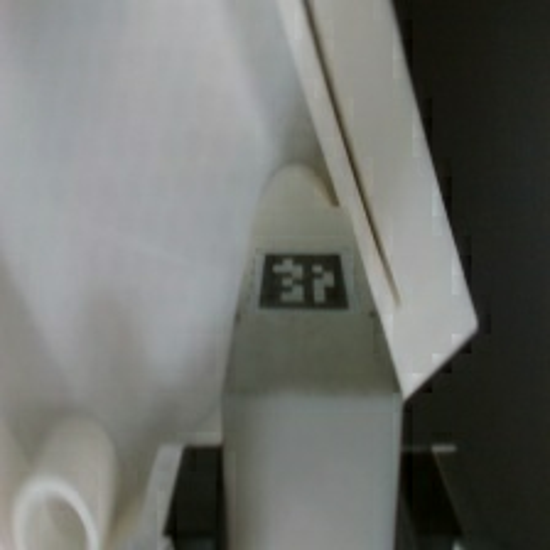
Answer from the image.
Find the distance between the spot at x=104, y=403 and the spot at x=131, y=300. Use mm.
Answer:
approx 31 millimetres
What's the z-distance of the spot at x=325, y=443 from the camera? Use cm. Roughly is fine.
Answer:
Depth: 7 centimetres.
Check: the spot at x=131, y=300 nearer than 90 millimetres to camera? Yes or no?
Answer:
No.
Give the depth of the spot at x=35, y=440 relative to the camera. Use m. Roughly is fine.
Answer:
Close to 0.17 metres.
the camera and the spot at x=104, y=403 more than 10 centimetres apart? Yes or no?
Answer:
Yes.
